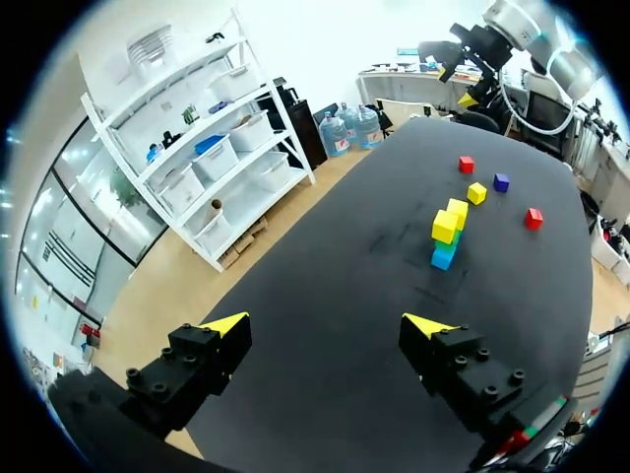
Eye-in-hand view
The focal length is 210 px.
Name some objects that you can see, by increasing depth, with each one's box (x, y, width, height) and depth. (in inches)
1. yellow cube: [431, 210, 27, 34], 9.4 in
2. yellow cube: [447, 198, 22, 33], 9.6 in
3. blue cube: [431, 248, 25, 23], 10.9 in
4. yellow cube: [468, 182, 19, 23], 12.7 in
5. red cube: [459, 156, 15, 17], 15.1 in
6. white plastic bin: [210, 64, 50, 37], 37.3 in
7. white metal shelf: [138, 86, 131, 97], 37.5 in
8. white plastic bin: [158, 165, 47, 49], 40.2 in
9. white plastic bin: [193, 135, 45, 46], 45.3 in
10. white plastic bin: [229, 110, 45, 42], 48.4 in
11. white metal shelf: [176, 131, 113, 95], 49.7 in
12. white plastic bin: [195, 209, 37, 44], 52.8 in
13. white plastic bin: [248, 152, 43, 40], 57.8 in
14. white metal shelf: [211, 168, 96, 91], 63.0 in
15. large water bottle: [355, 104, 27, 45], 65.4 in
16. large water bottle: [319, 112, 30, 45], 67.8 in
17. large water bottle: [336, 102, 21, 41], 68.5 in

